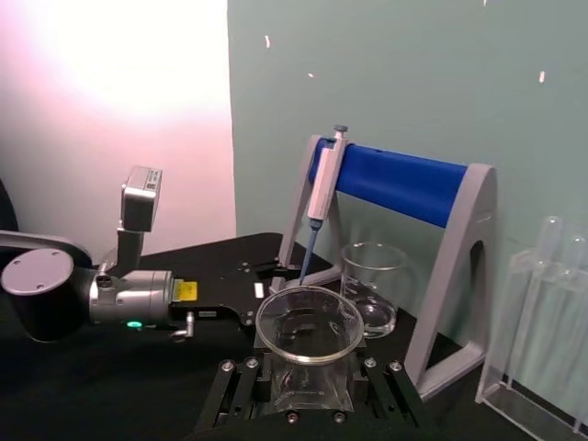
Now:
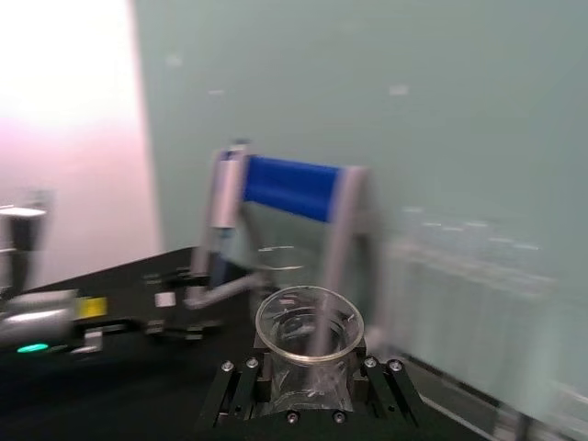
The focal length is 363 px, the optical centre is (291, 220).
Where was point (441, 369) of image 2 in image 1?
[557, 406]
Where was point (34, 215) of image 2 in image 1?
[149, 197]
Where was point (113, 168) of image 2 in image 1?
[198, 149]
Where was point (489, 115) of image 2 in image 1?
out of view
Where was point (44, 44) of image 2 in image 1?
[146, 26]
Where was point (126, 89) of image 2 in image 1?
[216, 71]
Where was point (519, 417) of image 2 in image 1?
out of view
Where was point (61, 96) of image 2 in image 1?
[156, 77]
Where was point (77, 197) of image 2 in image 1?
[163, 176]
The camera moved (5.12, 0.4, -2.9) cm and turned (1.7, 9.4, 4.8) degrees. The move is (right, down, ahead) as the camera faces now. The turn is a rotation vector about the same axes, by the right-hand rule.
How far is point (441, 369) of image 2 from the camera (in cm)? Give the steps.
Same point in image 1: (557, 406)
Lens distortion: small
Corrected for the turn = (557, 406) rotated by (-1.7, -9.4, -4.8) degrees = (491, 382)
Disparity in x = 491 − 441 = 50 px
Pixels from centre = 491 − 291 = 200 px
Depth = (focal length × move right − pixels from centre × move ahead) ÷ disparity = (363 × 5.12 − 200 × (-2.9)) ÷ 50 = (1858.56 − (-580)) ÷ 50 = 2438.56 ÷ 50 = 48.8 cm
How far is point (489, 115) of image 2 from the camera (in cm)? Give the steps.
Same point in image 1: out of view, so can't triangulate
Depth ≈ 37.5 cm
